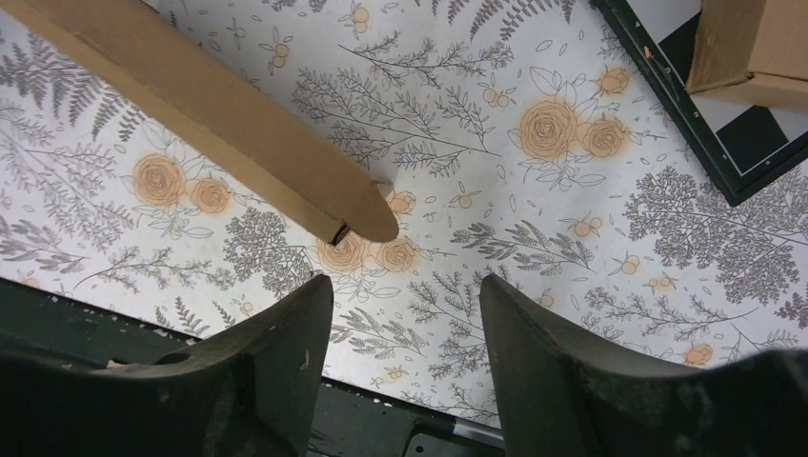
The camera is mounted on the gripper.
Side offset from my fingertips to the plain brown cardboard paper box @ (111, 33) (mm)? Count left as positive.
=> 122
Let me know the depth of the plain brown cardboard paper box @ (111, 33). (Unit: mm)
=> 169
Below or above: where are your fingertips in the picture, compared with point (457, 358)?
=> above
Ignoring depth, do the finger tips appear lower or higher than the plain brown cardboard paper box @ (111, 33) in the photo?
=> lower
